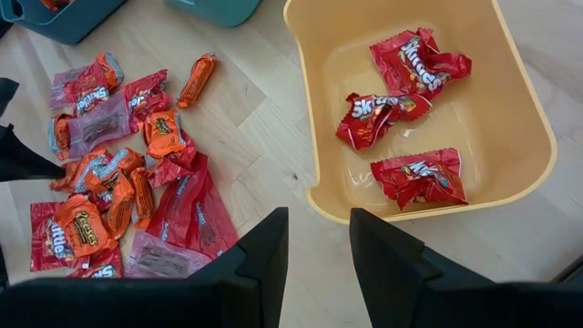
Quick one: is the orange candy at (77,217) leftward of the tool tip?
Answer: Yes
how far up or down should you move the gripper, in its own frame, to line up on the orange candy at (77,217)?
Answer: Down 121 mm
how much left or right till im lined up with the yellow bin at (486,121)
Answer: Right 137 mm
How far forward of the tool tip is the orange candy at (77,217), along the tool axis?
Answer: 203 mm
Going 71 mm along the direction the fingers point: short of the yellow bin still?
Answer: Yes
